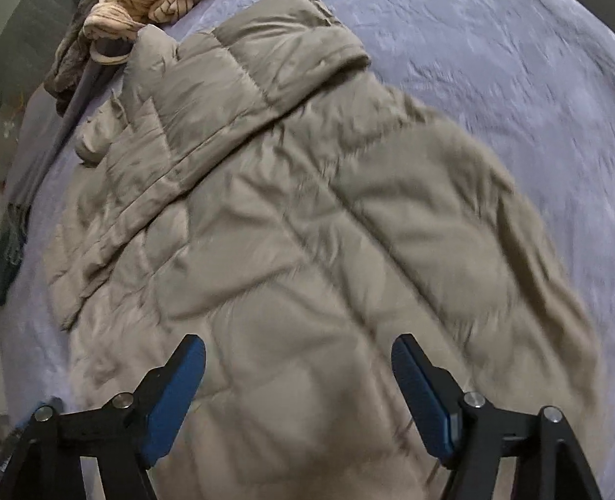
I want the one farther from the camera, the point at (371,82) or the point at (345,327).
(A) the point at (345,327)
(B) the point at (371,82)
(B)
If you measured straight from the point at (288,489) to the point at (371,82) with a ruler, what would you get?
(A) 28 cm
(B) 46 cm
(A)
how far between the point at (345,327) and the point at (237,63)
(A) 3 cm
(B) 24 cm
(C) 6 cm
(D) 12 cm
(B)
distance camera the point at (150,297)
(A) 36 cm
(B) 25 cm
(B)
